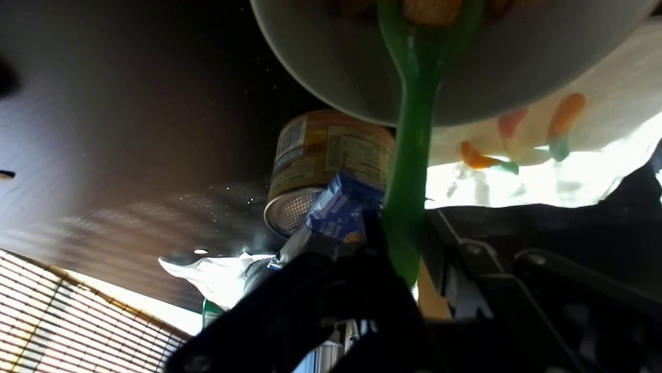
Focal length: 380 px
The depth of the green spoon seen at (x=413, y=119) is 14.7 cm.
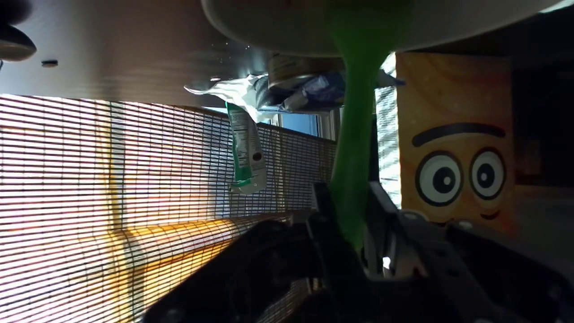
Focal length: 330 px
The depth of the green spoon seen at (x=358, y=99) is 14.7 cm.
